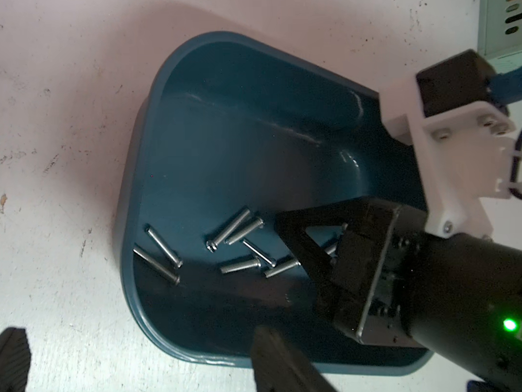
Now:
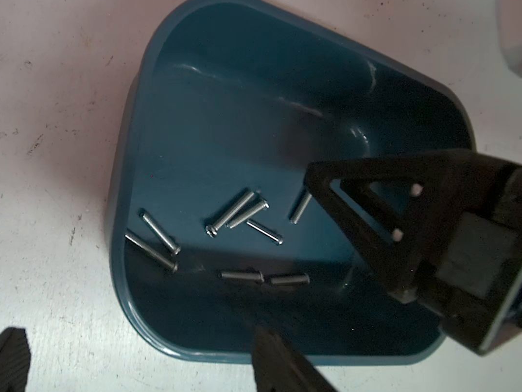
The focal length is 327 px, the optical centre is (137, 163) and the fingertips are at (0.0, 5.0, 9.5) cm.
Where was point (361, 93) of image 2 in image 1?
[350, 121]
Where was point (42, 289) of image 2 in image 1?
[54, 298]
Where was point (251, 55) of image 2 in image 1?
[247, 86]
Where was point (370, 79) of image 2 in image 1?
[357, 108]
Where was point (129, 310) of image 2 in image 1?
[137, 313]
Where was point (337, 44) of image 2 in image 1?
[325, 78]
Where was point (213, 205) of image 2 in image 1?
[214, 222]
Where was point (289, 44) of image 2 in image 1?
[280, 76]
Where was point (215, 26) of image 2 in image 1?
[215, 61]
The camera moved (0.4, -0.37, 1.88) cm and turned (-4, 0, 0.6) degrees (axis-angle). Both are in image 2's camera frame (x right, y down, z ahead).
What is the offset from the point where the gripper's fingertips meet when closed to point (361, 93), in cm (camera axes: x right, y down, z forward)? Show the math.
In image 1: (350, 121)
Lens distortion: small, but non-square pixels can throw off triangulation
Depth by eye ~ 23.4 cm
Right of the camera ~ 16.1 cm
Down from the camera ~ -4.7 cm
Offset = (right, down, depth) - fingertips = (16.1, -4.7, 23.4) - (0.0, 5.0, 9.5) = (16.1, -9.7, 13.9) cm
Between the fingers? no
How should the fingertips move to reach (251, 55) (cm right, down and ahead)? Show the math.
In image 1: (247, 86)
Lens distortion: small
Corrected for the turn = (247, 86) rotated by (4, 0, -0.6) degrees = (248, 60)
Parallax in y = 60 - 55 = 5 px, too small to triangulate
Depth by eye ~ 20.5 cm
Right of the camera ~ 7.1 cm
Down from the camera ~ -6.3 cm
Offset = (right, down, depth) - fingertips = (7.1, -6.3, 20.5) - (0.0, 5.0, 9.5) = (7.1, -11.3, 11.0) cm
Between the fingers? no
